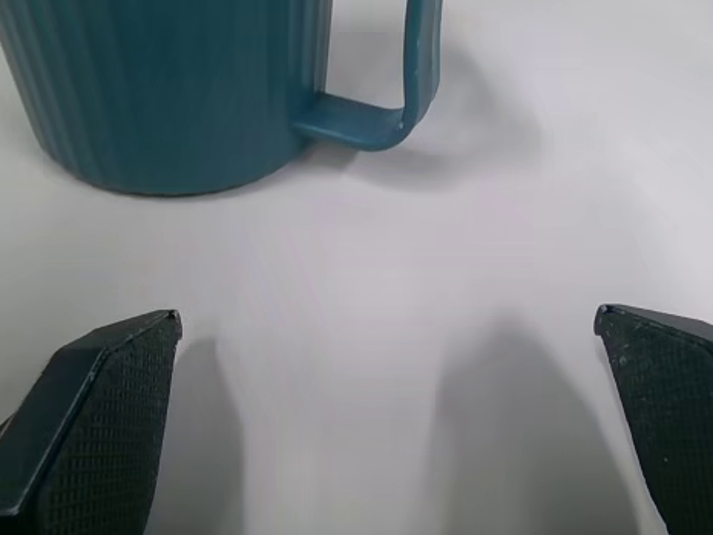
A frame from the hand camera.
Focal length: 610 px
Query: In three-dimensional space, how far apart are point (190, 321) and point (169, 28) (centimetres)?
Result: around 5.4 cm
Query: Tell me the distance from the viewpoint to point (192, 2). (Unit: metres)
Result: around 0.108 m
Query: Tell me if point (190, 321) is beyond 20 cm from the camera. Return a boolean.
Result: false
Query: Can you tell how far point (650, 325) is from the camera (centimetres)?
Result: around 8.7 cm
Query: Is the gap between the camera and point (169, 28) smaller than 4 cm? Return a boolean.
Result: false
